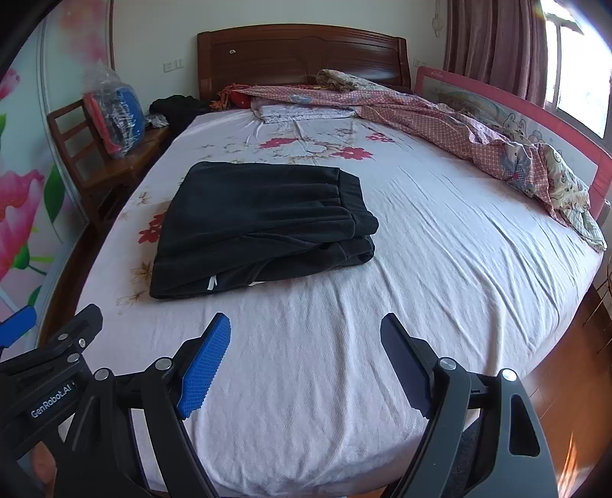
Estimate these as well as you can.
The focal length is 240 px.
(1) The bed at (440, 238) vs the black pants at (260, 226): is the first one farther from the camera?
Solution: yes
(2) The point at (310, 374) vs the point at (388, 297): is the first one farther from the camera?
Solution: no
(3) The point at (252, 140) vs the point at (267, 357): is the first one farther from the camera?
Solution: yes
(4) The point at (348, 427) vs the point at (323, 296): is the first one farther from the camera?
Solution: no
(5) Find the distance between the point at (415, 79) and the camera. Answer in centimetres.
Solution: approx. 151.3 centimetres
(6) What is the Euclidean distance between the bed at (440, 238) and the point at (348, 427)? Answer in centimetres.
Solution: approx. 31.3 centimetres
